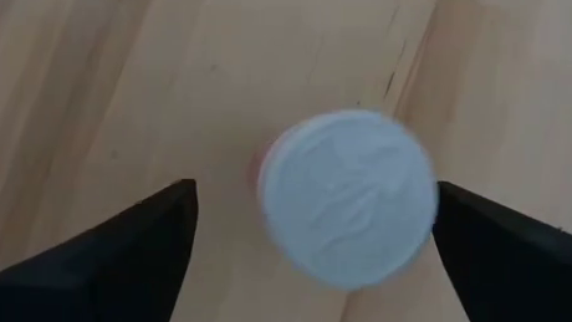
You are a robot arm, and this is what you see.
The distance from the gripper fingertips to the white cap is what? Measure in cm.
Answer: 2 centimetres
